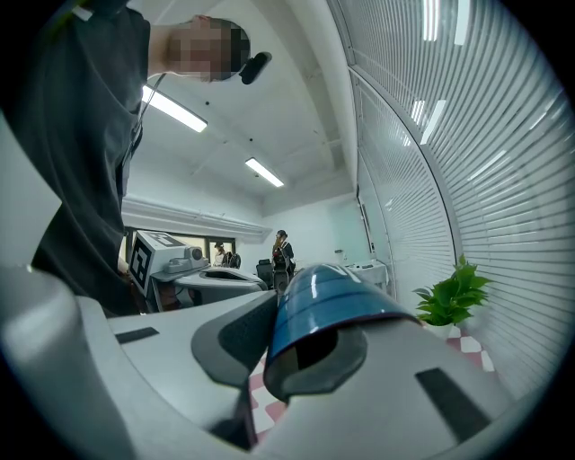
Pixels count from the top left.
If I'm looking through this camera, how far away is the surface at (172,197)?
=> The camera is 220.1 centimetres from the surface at (172,197).
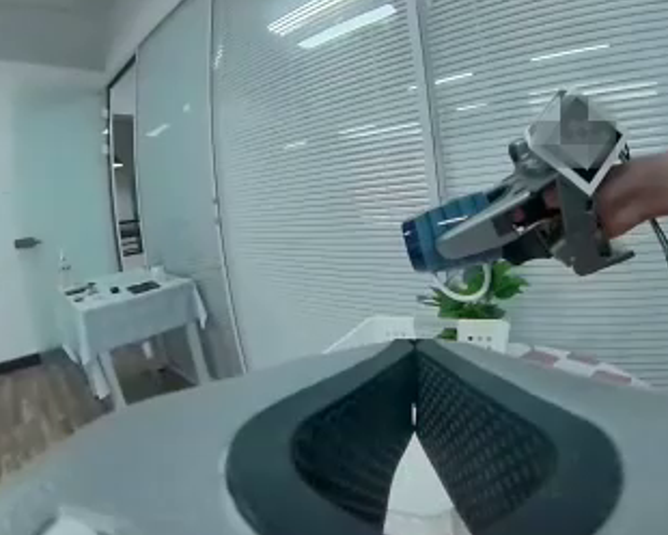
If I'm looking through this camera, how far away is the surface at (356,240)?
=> The camera is 108.4 centimetres from the surface at (356,240).
